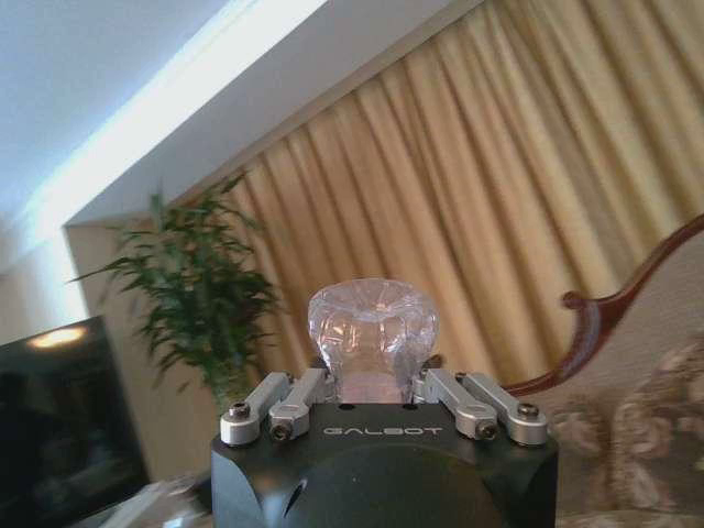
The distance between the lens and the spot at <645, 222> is 180.2 centimetres.
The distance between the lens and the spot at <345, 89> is 236.6 centimetres.
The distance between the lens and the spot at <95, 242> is 265.0 centimetres.
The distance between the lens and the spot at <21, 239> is 274.9 centimetres.
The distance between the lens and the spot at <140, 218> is 288.2 centimetres.
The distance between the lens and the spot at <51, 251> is 258.2 centimetres.
